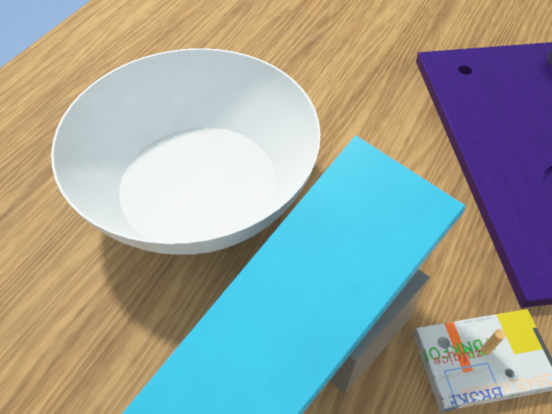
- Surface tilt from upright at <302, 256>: 68°
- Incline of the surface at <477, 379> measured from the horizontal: 0°
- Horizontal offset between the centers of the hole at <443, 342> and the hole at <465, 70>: 22 centimetres
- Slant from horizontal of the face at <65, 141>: 75°
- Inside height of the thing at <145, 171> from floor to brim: 5 centimetres
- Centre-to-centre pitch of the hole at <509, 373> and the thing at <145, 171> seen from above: 20 centimetres
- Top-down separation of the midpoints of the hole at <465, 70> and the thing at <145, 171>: 22 centimetres
